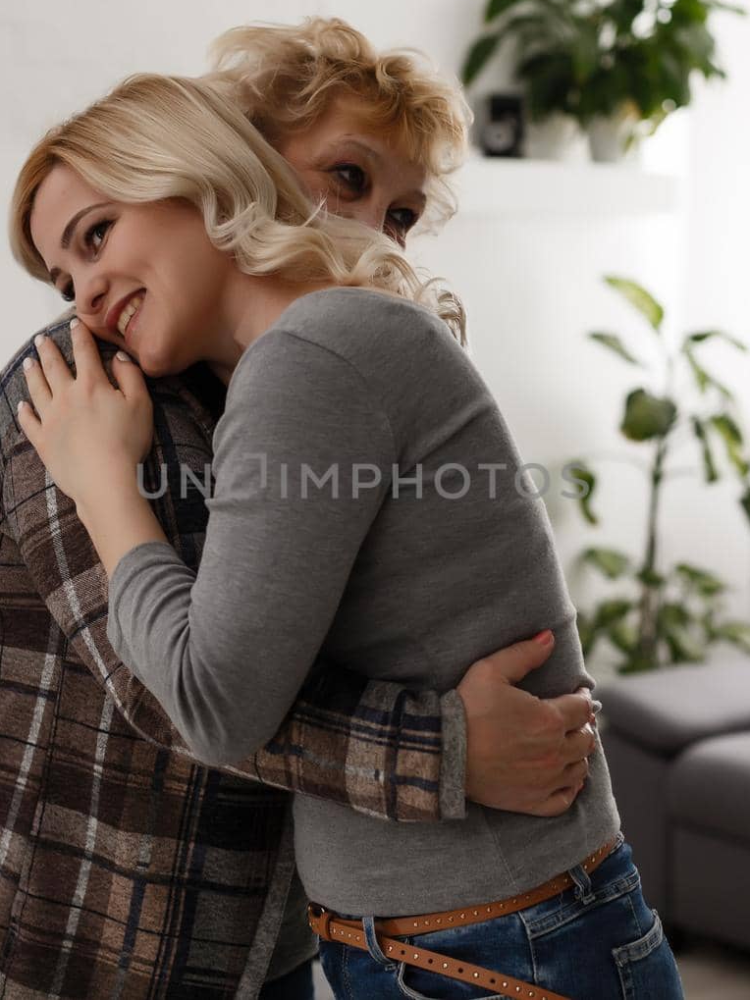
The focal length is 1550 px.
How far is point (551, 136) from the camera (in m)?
4.211
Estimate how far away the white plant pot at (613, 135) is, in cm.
417.6
